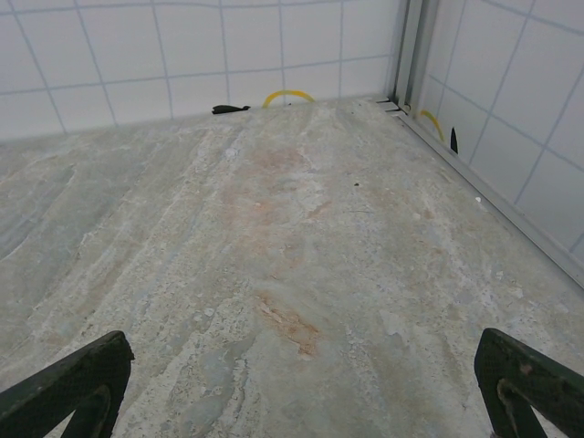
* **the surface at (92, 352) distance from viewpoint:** 7.9 cm
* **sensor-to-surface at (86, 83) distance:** 41.4 cm
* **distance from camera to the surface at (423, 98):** 49.1 cm
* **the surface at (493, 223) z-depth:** 27.8 cm
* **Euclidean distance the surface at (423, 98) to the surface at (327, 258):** 34.6 cm
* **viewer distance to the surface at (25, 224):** 28.4 cm
